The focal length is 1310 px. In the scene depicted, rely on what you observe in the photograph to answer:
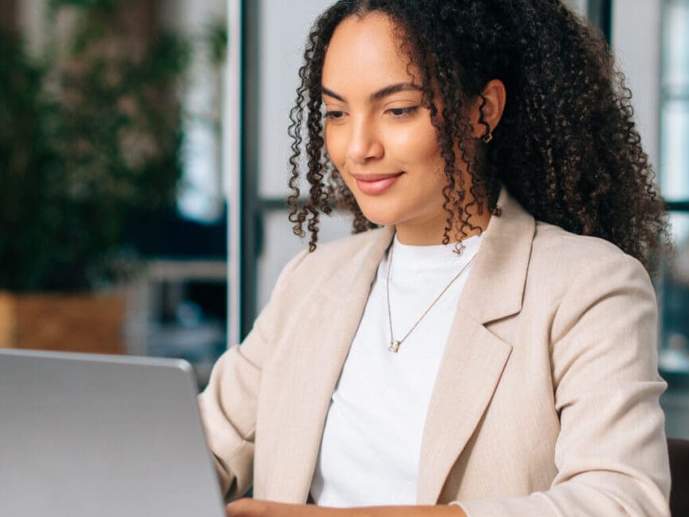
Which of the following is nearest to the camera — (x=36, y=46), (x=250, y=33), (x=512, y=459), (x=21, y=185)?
(x=512, y=459)

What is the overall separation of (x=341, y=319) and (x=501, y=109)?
343 mm

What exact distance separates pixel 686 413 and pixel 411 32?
1763 millimetres

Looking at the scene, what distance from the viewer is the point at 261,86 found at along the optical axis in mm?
3647

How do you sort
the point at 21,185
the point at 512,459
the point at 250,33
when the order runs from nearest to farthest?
the point at 512,459 → the point at 250,33 → the point at 21,185

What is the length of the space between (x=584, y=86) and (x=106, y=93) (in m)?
5.27

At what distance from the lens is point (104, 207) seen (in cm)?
673

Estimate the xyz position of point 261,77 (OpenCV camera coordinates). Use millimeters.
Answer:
(-230, -502, 3650)

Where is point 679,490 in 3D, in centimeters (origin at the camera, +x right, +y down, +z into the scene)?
(39, 27, 153)

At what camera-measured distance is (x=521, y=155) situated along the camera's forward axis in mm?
1707

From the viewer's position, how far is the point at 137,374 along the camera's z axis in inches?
38.4

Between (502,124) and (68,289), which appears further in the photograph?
(68,289)

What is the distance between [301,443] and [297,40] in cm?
213

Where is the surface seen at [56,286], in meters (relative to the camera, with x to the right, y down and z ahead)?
(-1.48, 0.14, 6.71)

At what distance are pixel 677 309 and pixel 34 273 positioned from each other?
4.20m

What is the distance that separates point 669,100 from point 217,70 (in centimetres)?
503

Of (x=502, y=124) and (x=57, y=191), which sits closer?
(x=502, y=124)

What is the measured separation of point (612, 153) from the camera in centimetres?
172

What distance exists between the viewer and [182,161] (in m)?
6.98

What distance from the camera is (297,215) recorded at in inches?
80.0

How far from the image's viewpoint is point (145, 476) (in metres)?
1.01

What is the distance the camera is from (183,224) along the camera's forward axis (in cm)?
1034

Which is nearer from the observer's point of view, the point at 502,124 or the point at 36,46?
the point at 502,124
